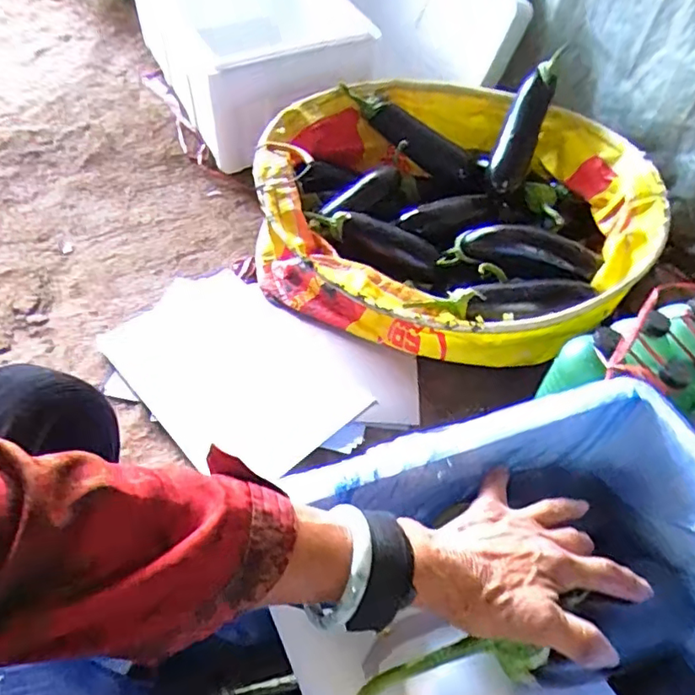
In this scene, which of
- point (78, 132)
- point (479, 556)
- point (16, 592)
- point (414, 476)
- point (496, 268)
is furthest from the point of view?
point (78, 132)

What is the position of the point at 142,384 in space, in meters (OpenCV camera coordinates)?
(-0.337, 0.060, 0.936)

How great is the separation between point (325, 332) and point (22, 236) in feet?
1.94

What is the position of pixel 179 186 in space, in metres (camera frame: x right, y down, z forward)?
(-0.343, -0.327, 1.159)

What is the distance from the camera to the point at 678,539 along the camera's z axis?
457 mm

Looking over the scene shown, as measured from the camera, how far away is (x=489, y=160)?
101.3cm

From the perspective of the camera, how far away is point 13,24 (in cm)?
121.3

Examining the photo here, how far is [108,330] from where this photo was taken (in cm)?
90.7

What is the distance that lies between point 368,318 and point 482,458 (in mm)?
458

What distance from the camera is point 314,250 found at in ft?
2.90

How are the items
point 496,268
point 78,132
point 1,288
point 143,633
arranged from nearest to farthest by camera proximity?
point 143,633 → point 496,268 → point 1,288 → point 78,132

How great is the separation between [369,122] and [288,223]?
1.077 ft

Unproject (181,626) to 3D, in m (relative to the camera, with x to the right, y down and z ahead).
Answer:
(-0.077, 0.130, 0.265)

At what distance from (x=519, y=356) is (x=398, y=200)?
451mm

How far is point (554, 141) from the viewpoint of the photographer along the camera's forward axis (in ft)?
3.29

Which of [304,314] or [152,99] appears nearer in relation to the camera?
[304,314]

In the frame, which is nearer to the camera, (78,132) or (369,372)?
(369,372)

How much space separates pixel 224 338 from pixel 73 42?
80.8 cm

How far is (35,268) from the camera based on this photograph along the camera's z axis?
3.247ft

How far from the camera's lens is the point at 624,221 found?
2.832ft

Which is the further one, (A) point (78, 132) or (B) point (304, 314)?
(A) point (78, 132)

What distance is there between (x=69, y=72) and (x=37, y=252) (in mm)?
535

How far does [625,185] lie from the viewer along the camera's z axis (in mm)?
901
